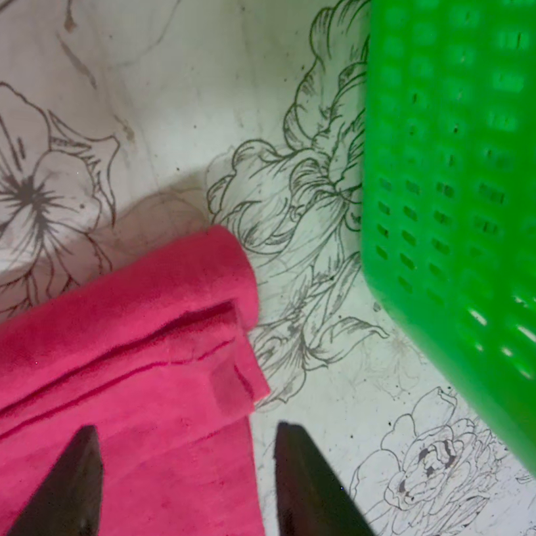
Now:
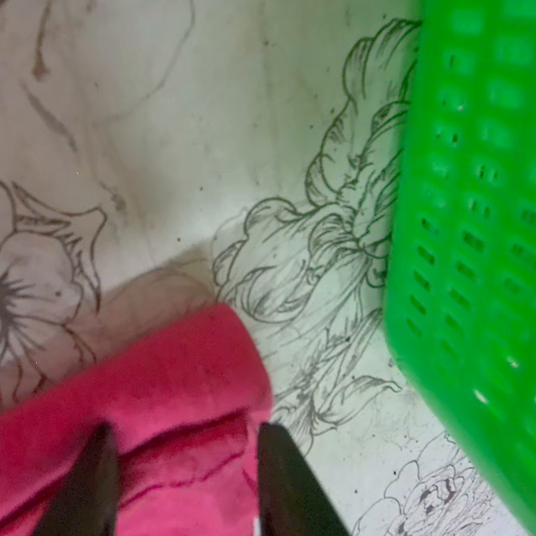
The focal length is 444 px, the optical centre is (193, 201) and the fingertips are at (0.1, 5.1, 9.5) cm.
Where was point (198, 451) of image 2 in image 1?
[196, 335]
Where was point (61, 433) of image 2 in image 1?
[86, 320]
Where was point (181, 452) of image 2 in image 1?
[183, 336]
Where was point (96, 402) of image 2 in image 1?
[114, 296]
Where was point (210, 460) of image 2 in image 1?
[206, 342]
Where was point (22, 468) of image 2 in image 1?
[54, 343]
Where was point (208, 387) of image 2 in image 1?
[206, 278]
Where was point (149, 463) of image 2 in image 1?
[156, 345]
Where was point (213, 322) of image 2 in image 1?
[208, 236]
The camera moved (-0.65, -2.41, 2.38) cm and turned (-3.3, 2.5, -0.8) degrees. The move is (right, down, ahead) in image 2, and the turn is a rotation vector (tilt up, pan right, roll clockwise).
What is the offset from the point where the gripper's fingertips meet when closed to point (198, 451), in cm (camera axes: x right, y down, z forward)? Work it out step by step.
Match in image 1: (196, 335)
Lens distortion: small
Corrected for the turn = (196, 335) rotated by (3.3, -2.5, 0.8) degrees = (175, 308)
Shift in y = 308 - 451 = -143 px
Pixels from centre = 308 - 201 = 107 px
Depth = (focal length * move down - pixels from centre * move ahead) / shift = (444 * (-2.41) - 107 * 2.38) / (-143) = (-1070.04 - 254.66) / (-143) = -1324.7 / (-143) = 9.3 cm
Right of the camera ≈ 0.1 cm
Down from the camera ≈ 4.9 cm
From the fingertips = (right, down, depth) - fingertips = (0.1, 4.9, 9.3) - (0.1, 5.1, 9.5) = (0.0, -0.2, -0.2) cm
Would the fingertips close on that exact spot? yes
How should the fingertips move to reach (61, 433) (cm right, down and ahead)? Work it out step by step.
Match in image 1: (86, 320)
Lens distortion: small
Corrected for the turn = (86, 320) rotated by (3.3, -2.5, 0.8) degrees = (65, 293)
Shift in y = 293 - 433 = -140 px
Pixels from centre = 293 - 201 = 92 px
Depth = (focal length * move down - pixels from centre * move ahead) / shift = (444 * (-2.41) - 92 * 2.38) / (-140) = (-1070.04 - 218.96) / (-140) = -1289 / (-140) = 9.2 cm
Right of the camera ≈ -2.7 cm
Down from the camera ≈ 4.5 cm
From the fingertips = (right, down, depth) - fingertips = (-2.7, 4.5, 9.2) - (0.1, 5.1, 9.5) = (-2.8, -0.6, -0.3) cm
Would the fingertips close on that exact spot? maybe
